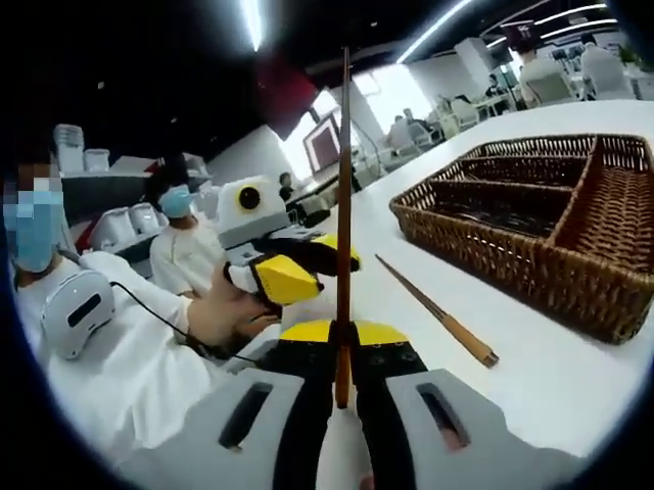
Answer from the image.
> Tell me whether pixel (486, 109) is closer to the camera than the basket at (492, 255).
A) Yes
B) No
B
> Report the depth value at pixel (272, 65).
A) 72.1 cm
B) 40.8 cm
A
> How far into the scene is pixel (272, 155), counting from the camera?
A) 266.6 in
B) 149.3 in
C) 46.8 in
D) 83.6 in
B
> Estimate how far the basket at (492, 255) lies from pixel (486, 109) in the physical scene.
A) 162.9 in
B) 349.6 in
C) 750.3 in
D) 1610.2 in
A
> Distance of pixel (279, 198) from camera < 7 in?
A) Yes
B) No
B
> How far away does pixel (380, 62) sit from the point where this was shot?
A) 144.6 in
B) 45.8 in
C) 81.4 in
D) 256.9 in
A
